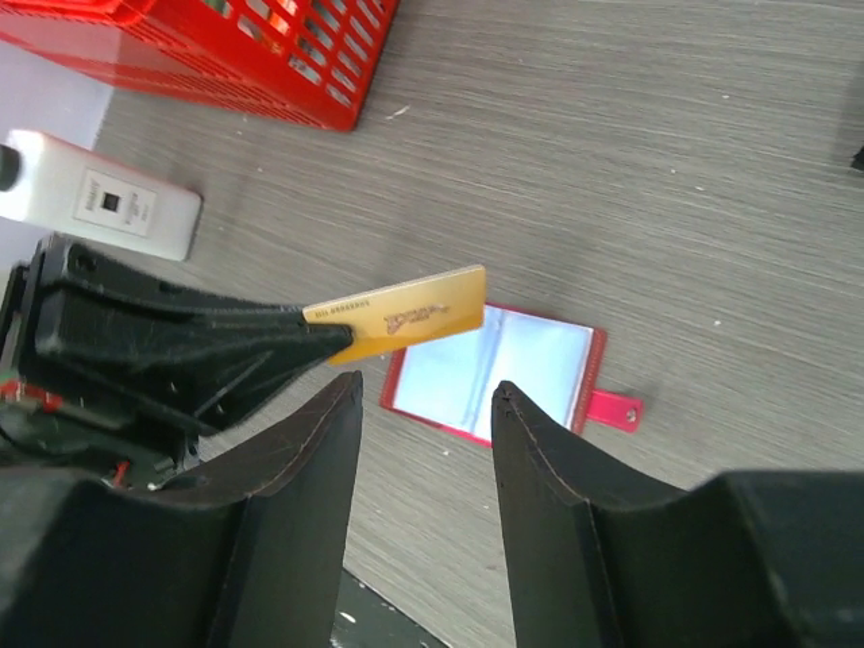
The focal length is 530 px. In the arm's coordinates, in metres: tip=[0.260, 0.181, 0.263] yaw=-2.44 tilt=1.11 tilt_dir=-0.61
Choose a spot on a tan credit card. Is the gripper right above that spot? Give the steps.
Tan credit card: at (392, 317)
Spot straight below the gripper: (586, 404)
Error right in the image ≈ -0.059 m
Error up in the image ≈ 0.037 m
Image right, in the arm's axes = (cos(yaw), sin(yaw)) = (cos(-2.44), sin(-2.44)) = (-0.764, -0.645)
Image up, in the arm's axes = (-sin(yaw), cos(yaw)) = (0.645, -0.764)
Move = error right · image right + error up · image up = -0.059 · (-0.764, -0.645) + 0.037 · (0.645, -0.764) = (0.069, 0.010) m
Target = tip + move = (0.260, 0.181) + (0.069, 0.010) = (0.329, 0.191) m
Length of the move = √(0.069² + 0.010²) = 0.070 m
Lined up (within 0.02 m)? 0.070 ≥ 0.02, so no
